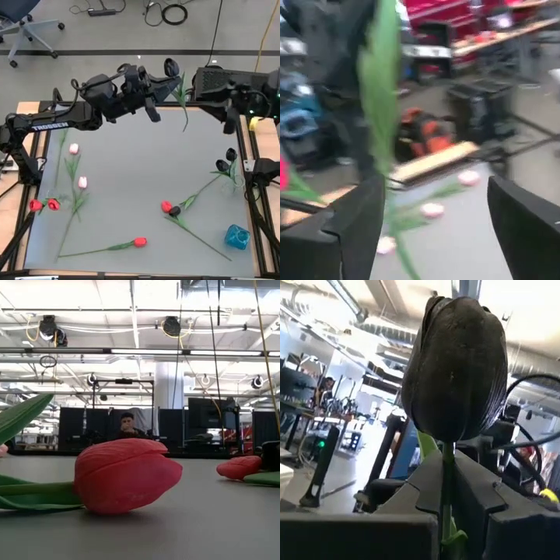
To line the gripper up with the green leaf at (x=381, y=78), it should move 30 mm left and 38 mm up.
